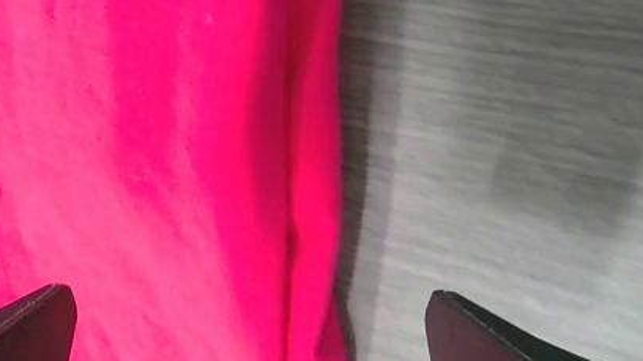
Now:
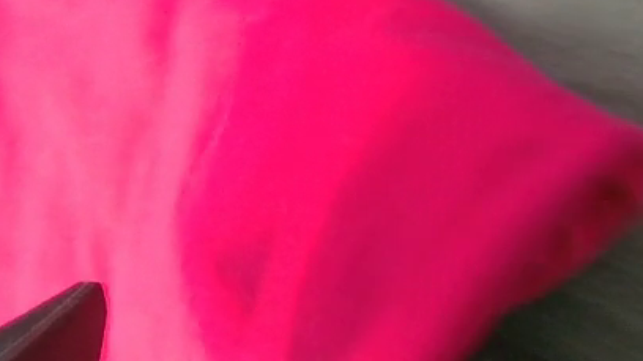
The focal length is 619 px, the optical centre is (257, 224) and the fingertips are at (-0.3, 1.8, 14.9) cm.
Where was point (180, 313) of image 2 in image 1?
[76, 157]
